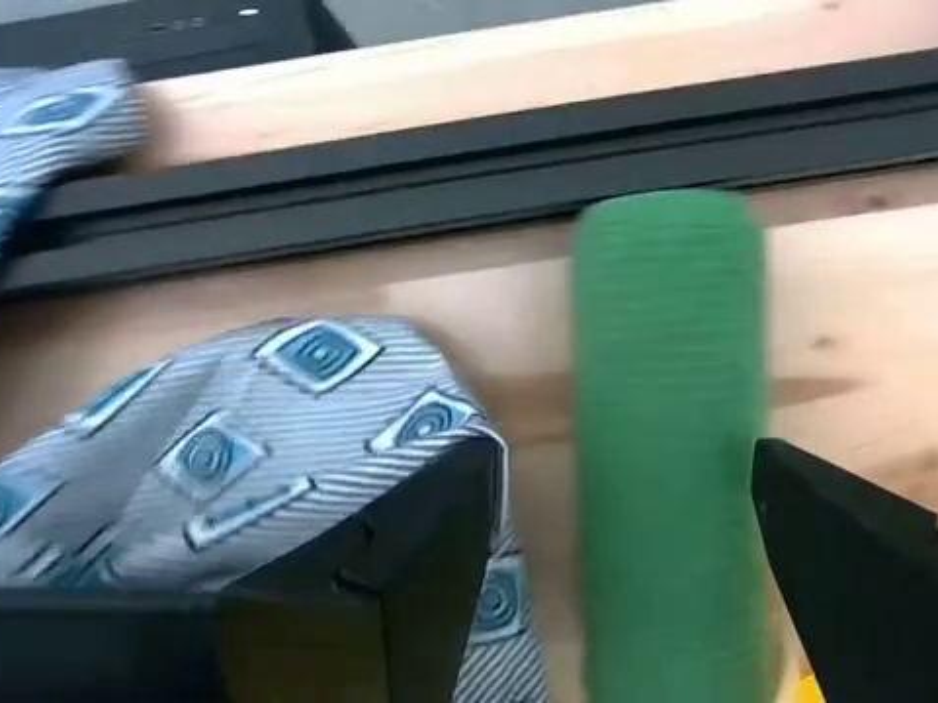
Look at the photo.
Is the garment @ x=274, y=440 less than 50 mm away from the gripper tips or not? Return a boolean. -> false
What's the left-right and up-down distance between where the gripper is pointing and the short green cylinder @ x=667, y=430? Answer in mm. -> right by 8 mm, up by 4 mm
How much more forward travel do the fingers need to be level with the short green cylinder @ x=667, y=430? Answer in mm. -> 6 mm
